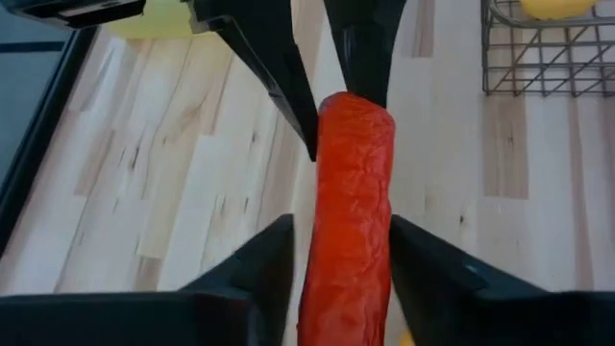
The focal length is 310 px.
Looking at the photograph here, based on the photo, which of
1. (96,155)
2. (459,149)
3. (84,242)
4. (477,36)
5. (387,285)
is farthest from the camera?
(96,155)

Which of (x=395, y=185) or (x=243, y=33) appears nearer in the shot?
(x=243, y=33)

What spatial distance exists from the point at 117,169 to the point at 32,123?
15.4cm

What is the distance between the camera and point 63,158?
0.411 metres

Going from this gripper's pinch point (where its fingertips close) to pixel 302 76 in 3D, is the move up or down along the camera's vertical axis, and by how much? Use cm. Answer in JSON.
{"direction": "up", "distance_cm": 5.8}

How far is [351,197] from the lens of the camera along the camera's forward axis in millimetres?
104

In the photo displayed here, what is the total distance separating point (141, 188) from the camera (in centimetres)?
37.1

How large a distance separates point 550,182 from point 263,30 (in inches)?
11.71

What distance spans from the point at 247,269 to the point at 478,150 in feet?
0.978

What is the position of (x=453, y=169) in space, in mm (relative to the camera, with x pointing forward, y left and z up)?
(302, -139, 6)

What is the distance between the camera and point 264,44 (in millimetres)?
108

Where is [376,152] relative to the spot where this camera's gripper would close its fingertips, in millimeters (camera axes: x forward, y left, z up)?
(6, -14, 28)

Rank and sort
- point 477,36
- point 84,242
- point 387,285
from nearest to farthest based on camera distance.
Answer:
point 387,285, point 477,36, point 84,242

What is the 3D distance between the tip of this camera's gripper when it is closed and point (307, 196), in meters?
0.216

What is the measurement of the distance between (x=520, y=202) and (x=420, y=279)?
260mm

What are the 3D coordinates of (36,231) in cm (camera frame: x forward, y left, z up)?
(38.5, 34.4, -6.9)

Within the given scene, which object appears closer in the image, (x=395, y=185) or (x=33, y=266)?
(x=395, y=185)

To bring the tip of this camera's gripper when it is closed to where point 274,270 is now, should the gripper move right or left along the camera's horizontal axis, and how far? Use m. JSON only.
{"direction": "left", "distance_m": 0.019}

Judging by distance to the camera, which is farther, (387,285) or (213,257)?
(213,257)

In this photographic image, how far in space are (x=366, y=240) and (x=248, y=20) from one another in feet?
0.260

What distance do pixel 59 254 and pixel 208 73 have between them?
0.284m

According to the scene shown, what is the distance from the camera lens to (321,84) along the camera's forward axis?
1.191 feet

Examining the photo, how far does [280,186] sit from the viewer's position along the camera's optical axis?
1.099 ft

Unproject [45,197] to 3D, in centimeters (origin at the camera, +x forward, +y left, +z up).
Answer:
(39.8, 34.3, -2.7)

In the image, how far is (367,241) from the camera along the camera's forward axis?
3.72 inches

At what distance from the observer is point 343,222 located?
99 millimetres

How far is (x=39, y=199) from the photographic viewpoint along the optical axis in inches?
15.71
